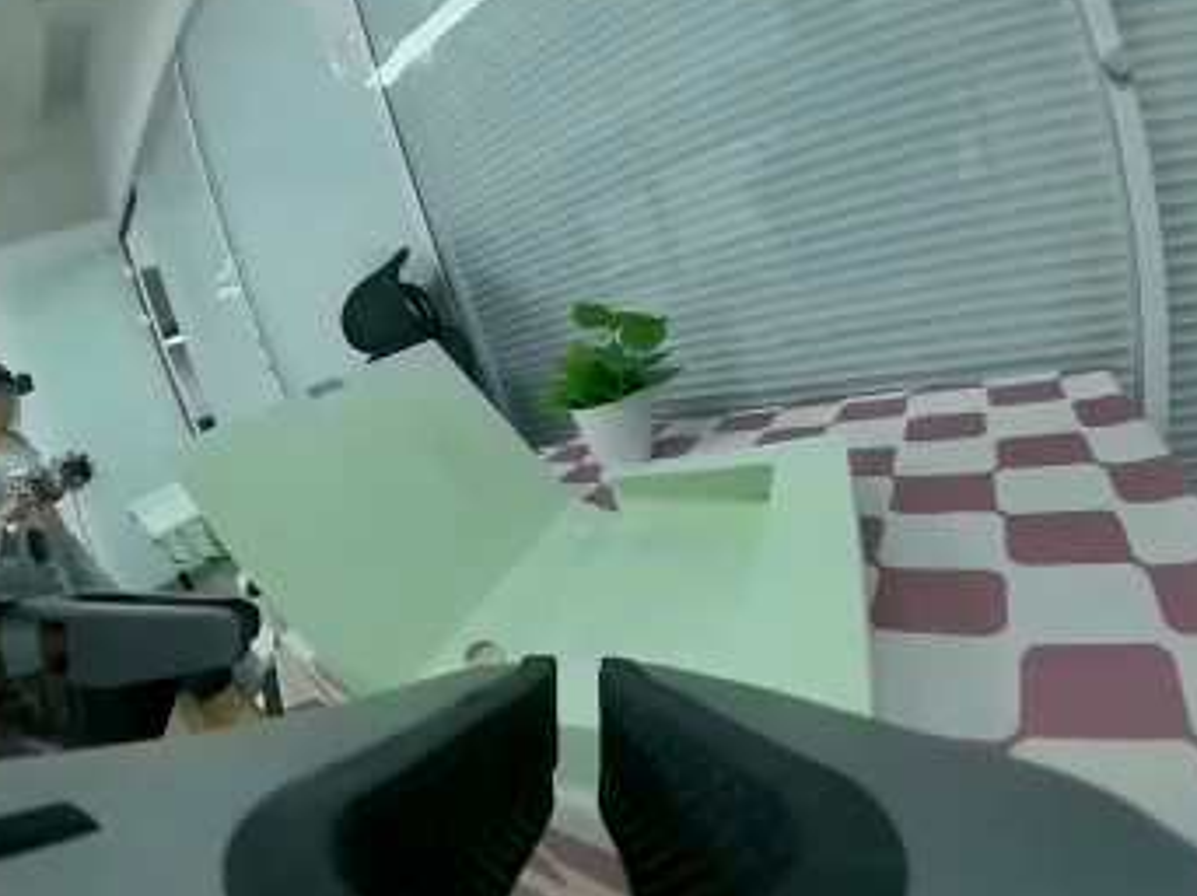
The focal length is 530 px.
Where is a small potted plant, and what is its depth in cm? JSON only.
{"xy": [610, 376], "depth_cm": 67.8}
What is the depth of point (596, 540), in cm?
51.9
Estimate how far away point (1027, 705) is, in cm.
19.2
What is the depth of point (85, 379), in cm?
258.0
